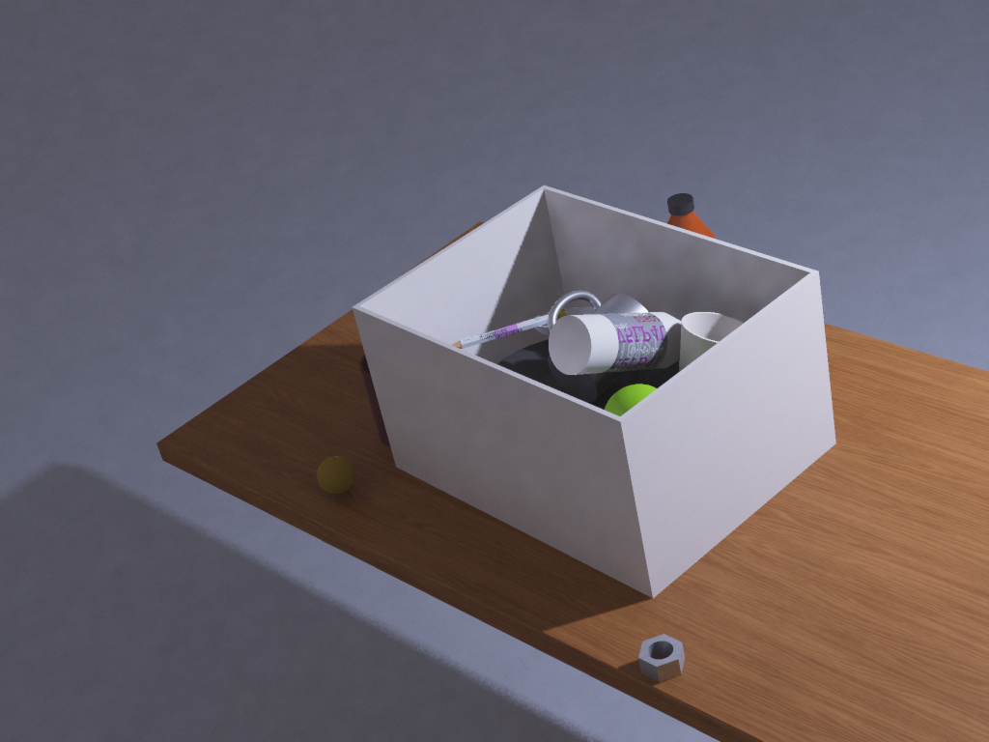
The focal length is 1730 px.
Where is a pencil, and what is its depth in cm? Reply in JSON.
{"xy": [505, 330], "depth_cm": 195.8}
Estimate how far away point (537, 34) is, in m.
4.61
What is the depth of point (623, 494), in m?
1.67
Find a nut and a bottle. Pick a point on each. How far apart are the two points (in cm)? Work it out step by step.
Nut: at (664, 665), depth ≈ 162.2 cm
Bottle: at (614, 342), depth ≈ 173.7 cm
Offset across the image ≈ 30.7 cm
Depth offset = 173.7 - 162.2 = 11.5 cm
Distance = √(offset across the image² + depth offset²) = √(30.7² + 11.5²) = 32.8 cm
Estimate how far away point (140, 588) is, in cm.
294.9
